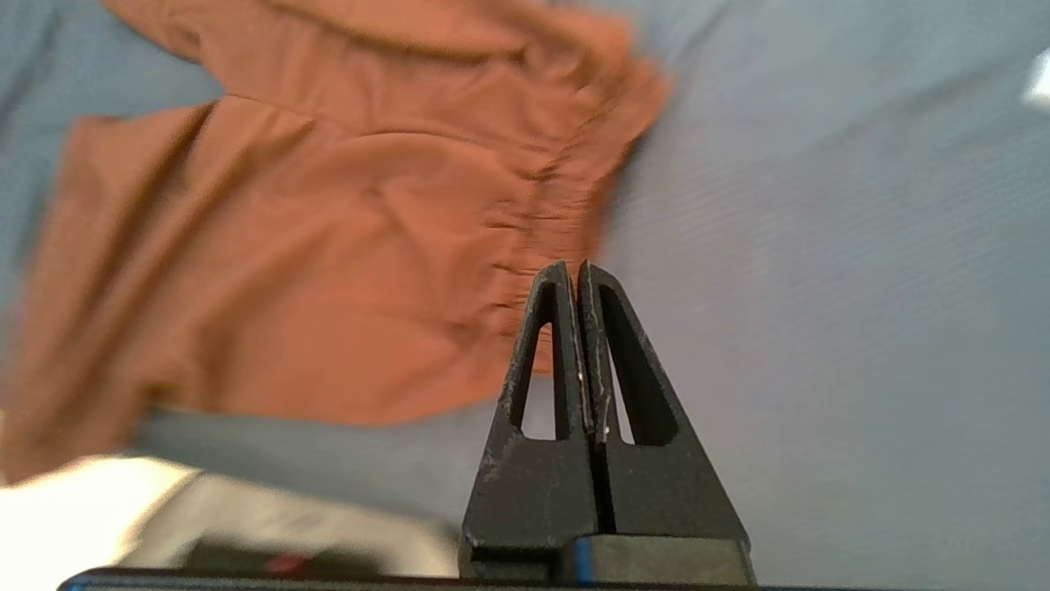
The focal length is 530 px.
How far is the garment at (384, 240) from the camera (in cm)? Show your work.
Actual span ≈ 43.6 cm
Opposite edges: (40, 240), (596, 240)
Span in pixels = 596 - 40 = 556 px
Distance = focal length × actual span / span in pixels = 530 × 43.6 / 556 = 41.6 cm
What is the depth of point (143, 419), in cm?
39.8
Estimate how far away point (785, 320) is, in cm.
35.7
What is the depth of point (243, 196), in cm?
40.2
